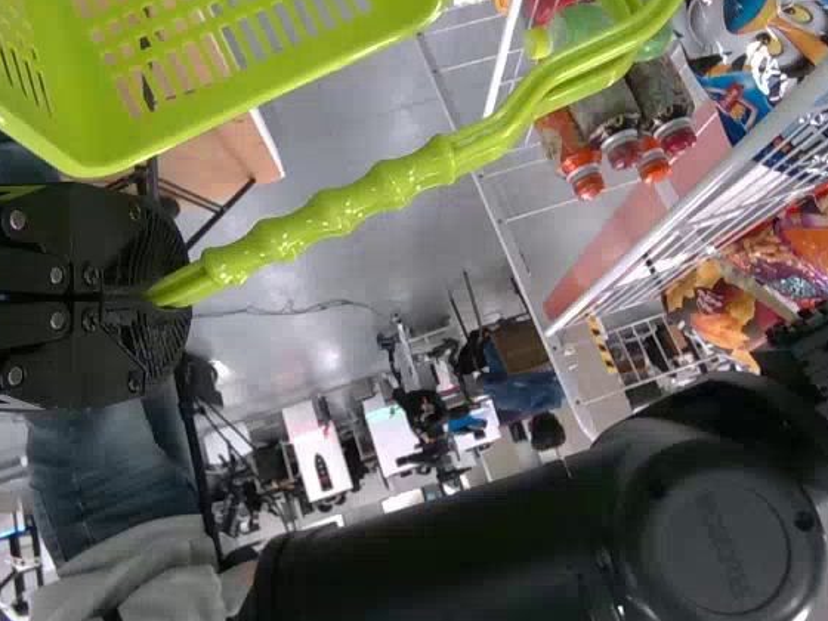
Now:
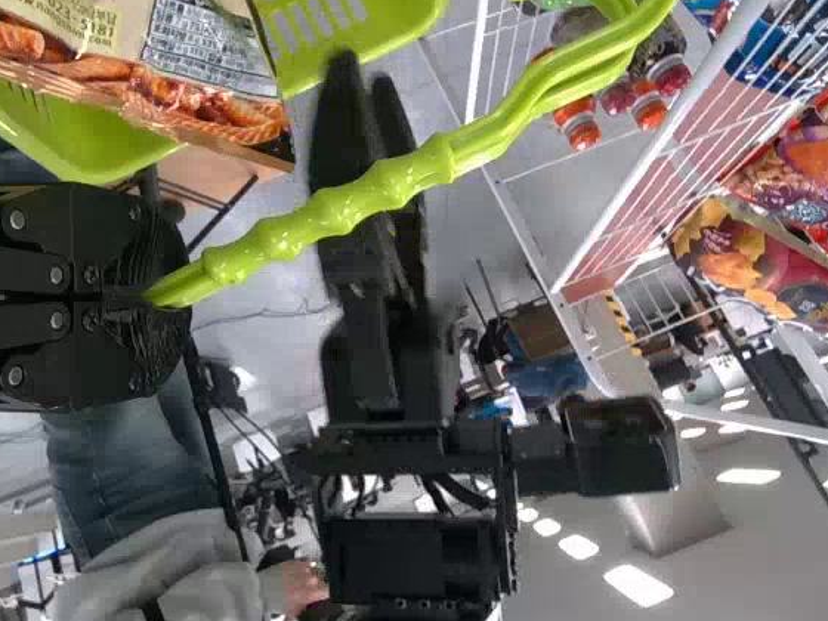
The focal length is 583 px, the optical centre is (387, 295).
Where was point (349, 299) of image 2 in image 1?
moved
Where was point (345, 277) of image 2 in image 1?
moved
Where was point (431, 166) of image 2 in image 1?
moved
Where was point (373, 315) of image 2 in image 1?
moved
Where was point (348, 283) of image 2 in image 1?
moved
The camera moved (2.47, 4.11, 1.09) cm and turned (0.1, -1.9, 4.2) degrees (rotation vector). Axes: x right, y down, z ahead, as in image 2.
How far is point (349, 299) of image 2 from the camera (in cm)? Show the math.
Same point in image 1: it moved, so can't triangulate
Depth: about 22.1 cm
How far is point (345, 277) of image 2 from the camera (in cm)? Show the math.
Same point in image 1: it moved, so can't triangulate
Depth: about 21.7 cm
